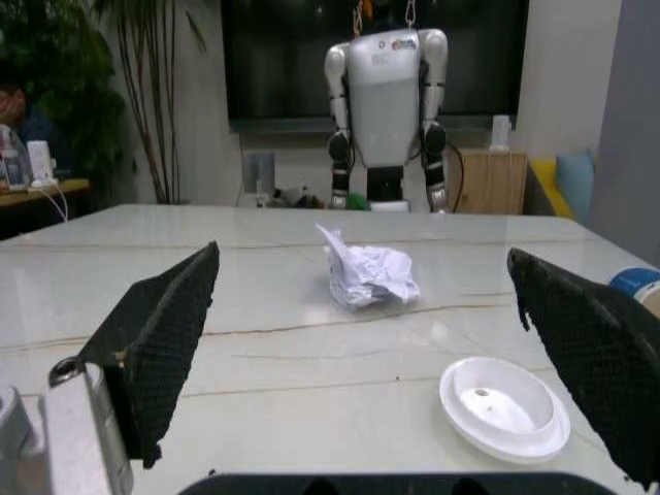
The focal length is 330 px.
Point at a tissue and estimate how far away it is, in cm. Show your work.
Position in the image: (366, 270)
Endpoints: (328, 271), (406, 254)
Size in pixels = √((406 − 328)² + (271 − 254)²) = 80 px
Physical size ≈ 11.5 cm
Distance = focal length × physical size / size in pixels = 330 × 11.5 / 80 = 47.4 cm
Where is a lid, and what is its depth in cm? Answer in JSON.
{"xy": [502, 405], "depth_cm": 28.2}
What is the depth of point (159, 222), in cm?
84.8
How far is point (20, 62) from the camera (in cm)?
202.3
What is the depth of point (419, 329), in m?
0.389
